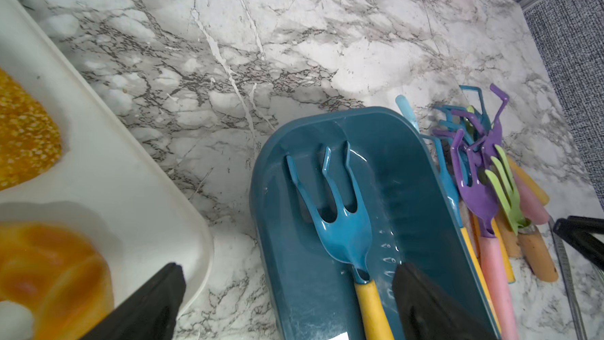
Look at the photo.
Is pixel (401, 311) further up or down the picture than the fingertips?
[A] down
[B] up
A
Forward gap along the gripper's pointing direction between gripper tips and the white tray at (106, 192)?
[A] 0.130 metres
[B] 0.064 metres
B
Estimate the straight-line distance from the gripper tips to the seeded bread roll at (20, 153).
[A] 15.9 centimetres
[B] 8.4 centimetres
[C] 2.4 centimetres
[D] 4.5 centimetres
A
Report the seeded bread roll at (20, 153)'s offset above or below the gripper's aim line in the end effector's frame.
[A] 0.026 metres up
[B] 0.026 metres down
A
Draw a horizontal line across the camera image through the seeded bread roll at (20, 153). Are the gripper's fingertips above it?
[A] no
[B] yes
A
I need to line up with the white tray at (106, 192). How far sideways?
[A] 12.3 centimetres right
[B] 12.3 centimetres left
B
